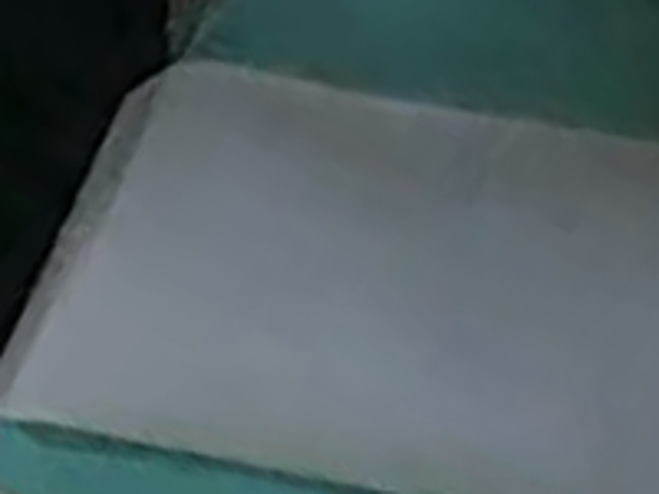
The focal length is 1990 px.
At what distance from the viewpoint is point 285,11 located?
0.515 m

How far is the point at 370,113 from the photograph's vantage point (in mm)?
492

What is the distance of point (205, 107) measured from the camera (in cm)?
49.5

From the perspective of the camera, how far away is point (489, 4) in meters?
0.510

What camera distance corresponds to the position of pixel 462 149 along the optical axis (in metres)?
0.482

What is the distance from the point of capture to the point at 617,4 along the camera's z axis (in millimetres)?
503
